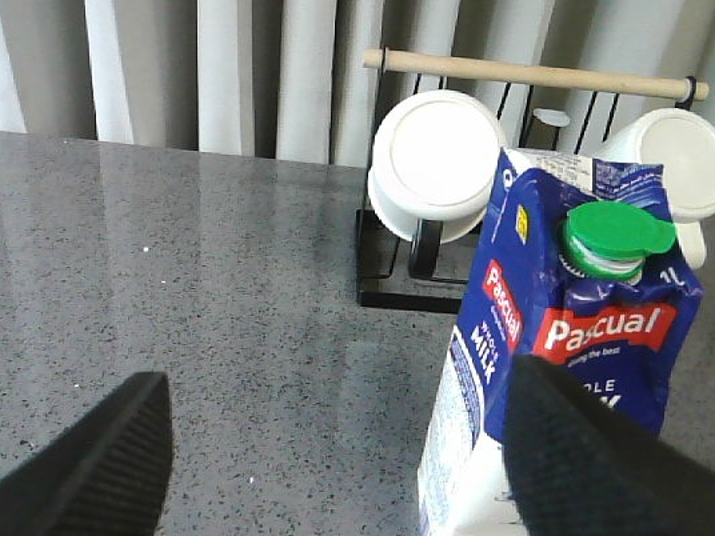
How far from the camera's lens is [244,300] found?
48.8cm

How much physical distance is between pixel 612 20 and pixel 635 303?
0.499m

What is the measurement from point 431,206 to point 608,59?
1.170ft

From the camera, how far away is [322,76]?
654 mm

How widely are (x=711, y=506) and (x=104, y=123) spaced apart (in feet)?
2.316

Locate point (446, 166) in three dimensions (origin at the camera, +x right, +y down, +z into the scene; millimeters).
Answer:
(56, -65, 412)

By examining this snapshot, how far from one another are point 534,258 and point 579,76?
0.278 m

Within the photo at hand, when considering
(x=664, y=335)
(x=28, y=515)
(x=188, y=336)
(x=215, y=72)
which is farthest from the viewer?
(x=215, y=72)

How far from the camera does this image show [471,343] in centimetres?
29.7

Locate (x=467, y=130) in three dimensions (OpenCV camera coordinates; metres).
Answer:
(0.070, -0.088, 0.414)

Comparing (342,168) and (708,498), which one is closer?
(708,498)

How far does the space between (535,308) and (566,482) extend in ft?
0.460

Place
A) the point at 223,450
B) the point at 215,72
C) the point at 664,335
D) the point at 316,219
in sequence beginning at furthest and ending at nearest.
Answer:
1. the point at 215,72
2. the point at 316,219
3. the point at 223,450
4. the point at 664,335

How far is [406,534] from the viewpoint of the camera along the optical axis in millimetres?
344

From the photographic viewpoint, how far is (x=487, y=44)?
0.649 metres

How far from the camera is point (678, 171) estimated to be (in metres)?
0.414

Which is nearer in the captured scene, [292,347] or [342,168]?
[292,347]

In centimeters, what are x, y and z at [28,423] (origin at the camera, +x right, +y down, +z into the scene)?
(-18.5, 8.7, 37.5)

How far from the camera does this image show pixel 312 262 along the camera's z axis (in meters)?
0.541

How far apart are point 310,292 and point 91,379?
167 mm

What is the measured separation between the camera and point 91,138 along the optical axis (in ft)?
2.359

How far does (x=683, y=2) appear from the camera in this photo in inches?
23.89
